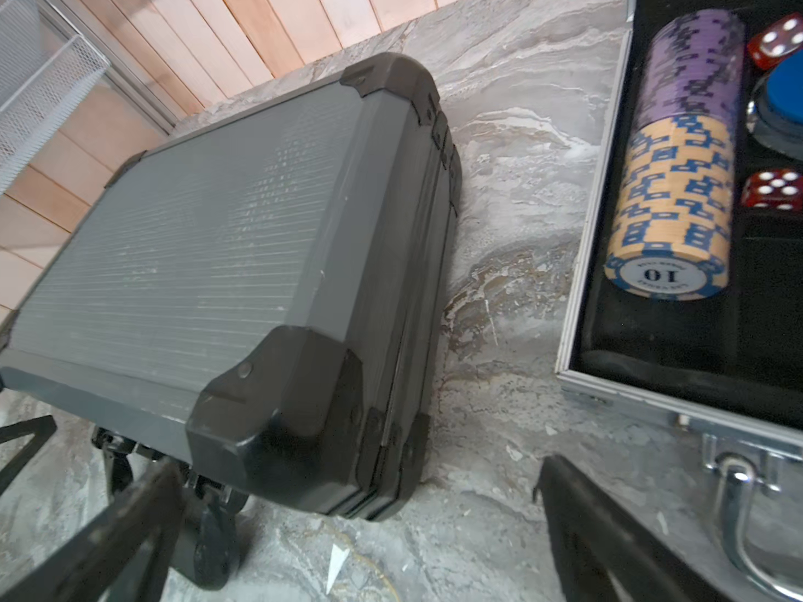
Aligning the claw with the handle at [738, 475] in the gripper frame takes 12.3 centimeters to the right and 2.3 centimeters down.
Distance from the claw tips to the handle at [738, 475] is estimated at 12.7 centimeters.
